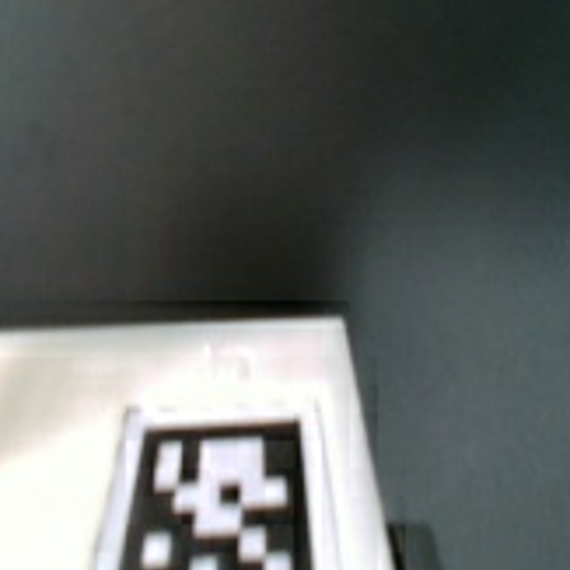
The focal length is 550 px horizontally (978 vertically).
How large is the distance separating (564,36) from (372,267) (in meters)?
0.039

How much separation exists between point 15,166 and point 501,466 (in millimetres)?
98

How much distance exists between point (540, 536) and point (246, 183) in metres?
0.073

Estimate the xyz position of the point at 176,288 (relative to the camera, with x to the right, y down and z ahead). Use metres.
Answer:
(-0.020, 0.000, 0.103)

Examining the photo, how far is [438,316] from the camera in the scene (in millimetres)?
105

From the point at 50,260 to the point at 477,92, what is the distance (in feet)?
0.258

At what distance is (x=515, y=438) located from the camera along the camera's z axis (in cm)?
11.1

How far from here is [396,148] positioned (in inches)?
3.89

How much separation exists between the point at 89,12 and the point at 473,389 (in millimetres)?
81

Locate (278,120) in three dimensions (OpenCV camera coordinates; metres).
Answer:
(-0.001, -0.016, 0.097)

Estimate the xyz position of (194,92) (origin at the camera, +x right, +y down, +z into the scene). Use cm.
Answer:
(-1.6, -1.9, 9.6)

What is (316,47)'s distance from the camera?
95 mm

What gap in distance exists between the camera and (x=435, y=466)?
0.112m

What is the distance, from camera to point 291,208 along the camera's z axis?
10.1 cm

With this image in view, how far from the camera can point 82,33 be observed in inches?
3.68

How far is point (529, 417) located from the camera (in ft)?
0.362

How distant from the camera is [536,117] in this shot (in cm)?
9.8
